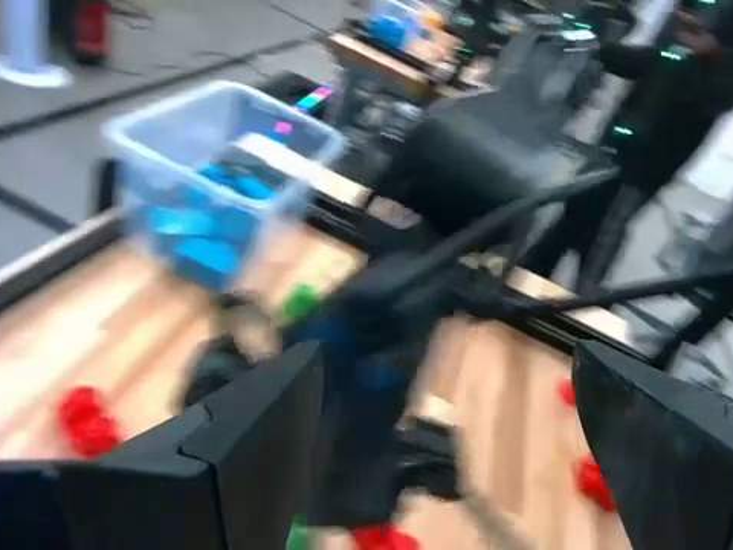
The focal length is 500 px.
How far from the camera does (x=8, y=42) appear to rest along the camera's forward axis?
2395mm

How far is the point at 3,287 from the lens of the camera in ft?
1.619

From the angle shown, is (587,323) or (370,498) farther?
(587,323)

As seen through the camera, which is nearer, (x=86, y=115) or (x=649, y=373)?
(x=649, y=373)

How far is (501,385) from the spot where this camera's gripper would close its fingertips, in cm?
56.6

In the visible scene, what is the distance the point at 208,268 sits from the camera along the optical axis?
0.579 m

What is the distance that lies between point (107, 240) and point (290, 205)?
0.213m

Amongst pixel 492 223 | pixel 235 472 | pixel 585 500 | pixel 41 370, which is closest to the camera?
pixel 235 472

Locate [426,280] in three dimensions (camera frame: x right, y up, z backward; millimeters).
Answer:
(27, -2, -218)

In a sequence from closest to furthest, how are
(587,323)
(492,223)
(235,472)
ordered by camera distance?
1. (235,472)
2. (492,223)
3. (587,323)

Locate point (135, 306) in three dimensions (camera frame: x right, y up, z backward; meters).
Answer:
(-0.243, -0.033, -0.544)

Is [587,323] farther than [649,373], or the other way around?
[587,323]

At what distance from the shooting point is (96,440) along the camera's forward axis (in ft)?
1.295

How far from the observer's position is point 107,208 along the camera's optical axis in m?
0.663

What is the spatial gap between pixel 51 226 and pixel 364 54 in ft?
4.016

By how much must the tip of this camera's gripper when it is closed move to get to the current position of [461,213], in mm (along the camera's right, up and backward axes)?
(25, 49, -119)

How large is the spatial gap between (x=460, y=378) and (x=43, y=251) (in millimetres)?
491

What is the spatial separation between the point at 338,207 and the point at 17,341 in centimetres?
46.4

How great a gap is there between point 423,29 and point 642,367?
7.095 feet

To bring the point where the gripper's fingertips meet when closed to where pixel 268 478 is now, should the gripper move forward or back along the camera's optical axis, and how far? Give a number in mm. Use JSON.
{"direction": "back", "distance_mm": 32}

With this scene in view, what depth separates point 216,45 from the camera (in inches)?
142.34

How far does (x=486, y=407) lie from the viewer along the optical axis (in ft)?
1.966

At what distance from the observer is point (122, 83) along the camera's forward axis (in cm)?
276.7

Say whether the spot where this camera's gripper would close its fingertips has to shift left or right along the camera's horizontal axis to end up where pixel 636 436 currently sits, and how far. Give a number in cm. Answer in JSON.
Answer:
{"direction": "right", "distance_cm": 2.6}

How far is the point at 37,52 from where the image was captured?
2445 mm

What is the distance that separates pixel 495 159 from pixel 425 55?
1.815 metres

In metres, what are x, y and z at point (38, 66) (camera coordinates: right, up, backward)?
(-1.557, 0.997, -2.490)
